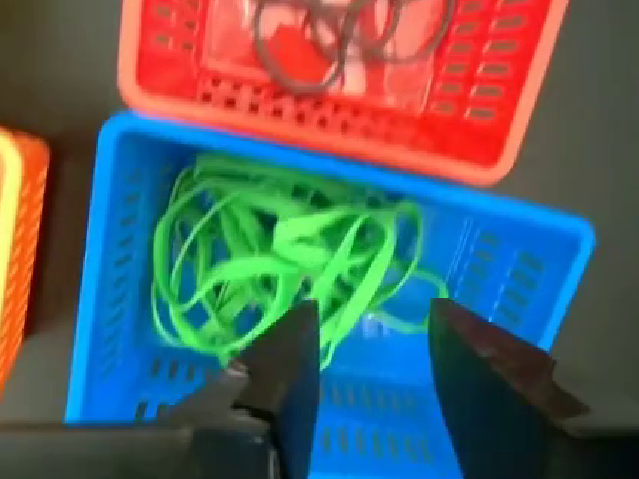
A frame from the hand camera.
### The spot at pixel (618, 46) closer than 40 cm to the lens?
Yes

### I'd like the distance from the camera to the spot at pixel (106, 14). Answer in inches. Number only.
6.7

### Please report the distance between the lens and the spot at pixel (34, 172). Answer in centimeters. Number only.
15.4

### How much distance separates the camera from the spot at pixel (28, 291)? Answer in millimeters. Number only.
192

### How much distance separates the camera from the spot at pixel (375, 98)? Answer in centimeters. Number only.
18.4

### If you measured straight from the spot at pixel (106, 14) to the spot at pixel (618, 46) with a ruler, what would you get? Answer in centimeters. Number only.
20.0

